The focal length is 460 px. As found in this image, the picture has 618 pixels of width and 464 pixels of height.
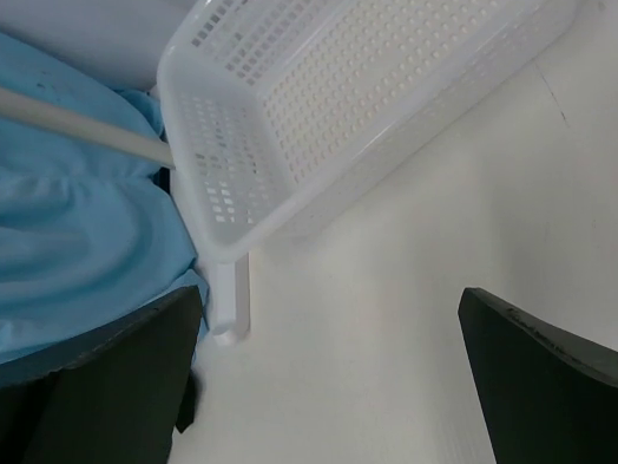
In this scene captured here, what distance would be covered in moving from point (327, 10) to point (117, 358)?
446mm

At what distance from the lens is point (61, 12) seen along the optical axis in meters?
0.626

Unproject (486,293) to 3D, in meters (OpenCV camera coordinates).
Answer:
(0.053, 0.017, 0.135)

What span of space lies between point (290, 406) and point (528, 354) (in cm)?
35.3

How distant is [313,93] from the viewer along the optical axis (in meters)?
0.461

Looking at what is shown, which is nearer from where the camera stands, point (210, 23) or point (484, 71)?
point (484, 71)

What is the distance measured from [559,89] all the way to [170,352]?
0.303m

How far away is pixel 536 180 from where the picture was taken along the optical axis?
1.009 feet

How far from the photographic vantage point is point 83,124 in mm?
386

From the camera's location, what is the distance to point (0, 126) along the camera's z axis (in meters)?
0.507

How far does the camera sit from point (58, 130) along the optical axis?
1.234 ft

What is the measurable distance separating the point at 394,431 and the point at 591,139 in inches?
9.74

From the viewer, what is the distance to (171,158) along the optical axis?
1.507ft

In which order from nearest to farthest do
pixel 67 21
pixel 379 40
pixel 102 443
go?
pixel 102 443
pixel 379 40
pixel 67 21

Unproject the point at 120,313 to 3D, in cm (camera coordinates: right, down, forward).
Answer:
(-18.9, 7.9, 47.5)

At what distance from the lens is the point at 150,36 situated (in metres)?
0.679

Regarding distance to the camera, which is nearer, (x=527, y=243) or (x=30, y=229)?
(x=527, y=243)

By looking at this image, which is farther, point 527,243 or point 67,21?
point 67,21

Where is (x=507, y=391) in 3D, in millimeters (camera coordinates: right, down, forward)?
(47, 37, 108)

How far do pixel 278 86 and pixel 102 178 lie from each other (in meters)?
0.237

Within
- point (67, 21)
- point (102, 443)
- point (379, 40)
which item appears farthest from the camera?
point (67, 21)

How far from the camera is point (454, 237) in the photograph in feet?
1.114

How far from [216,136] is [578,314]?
1.106 feet
